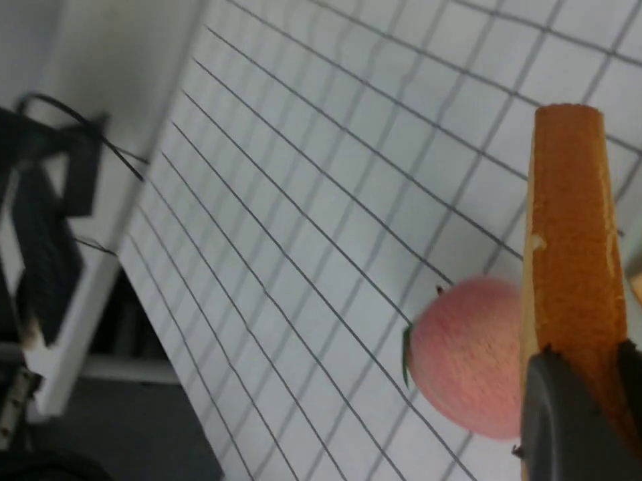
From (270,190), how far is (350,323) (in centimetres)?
18.4

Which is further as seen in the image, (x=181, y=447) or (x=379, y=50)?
(x=181, y=447)

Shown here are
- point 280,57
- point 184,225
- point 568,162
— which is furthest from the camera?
point 184,225

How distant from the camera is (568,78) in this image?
1.168 ft

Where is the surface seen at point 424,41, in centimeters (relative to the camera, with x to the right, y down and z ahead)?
(7.8, -15.1, 45.8)

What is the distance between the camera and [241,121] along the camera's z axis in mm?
661

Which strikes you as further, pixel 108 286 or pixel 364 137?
pixel 108 286

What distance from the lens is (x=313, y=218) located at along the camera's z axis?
52.7 centimetres

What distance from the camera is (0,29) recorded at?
1736 mm

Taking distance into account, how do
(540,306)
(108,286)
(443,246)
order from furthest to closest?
1. (108,286)
2. (443,246)
3. (540,306)

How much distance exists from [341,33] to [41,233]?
887mm

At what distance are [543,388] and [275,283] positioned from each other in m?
0.470

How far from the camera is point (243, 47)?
2.265ft

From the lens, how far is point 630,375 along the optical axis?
9.6 cm

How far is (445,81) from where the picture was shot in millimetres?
435

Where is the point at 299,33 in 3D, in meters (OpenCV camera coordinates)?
(-0.021, -0.203, 0.600)

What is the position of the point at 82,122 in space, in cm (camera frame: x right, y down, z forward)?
(-44.7, -22.2, 117.5)

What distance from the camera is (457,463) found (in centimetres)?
36.3

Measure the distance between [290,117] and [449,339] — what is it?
34.8 centimetres

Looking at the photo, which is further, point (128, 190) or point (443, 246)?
point (128, 190)

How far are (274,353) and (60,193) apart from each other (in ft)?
2.808

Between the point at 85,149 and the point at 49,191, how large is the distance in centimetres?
19.7

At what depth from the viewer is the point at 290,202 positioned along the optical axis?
1.838ft
